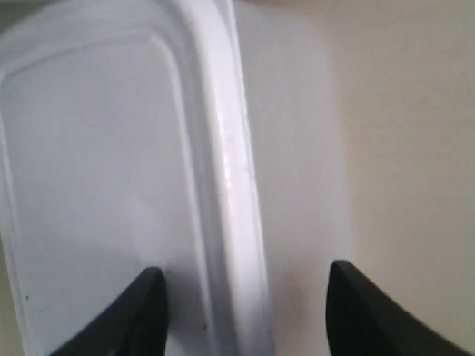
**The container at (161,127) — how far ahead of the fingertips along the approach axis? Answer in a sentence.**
In the pointing direction, the distance still to close between the jaws and the container at (161,127) is 0.9 cm.

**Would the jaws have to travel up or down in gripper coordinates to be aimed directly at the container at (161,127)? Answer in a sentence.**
In the tool frame, pointing straight at the container at (161,127) requires the gripper to move up.

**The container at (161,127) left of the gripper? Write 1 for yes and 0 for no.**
1

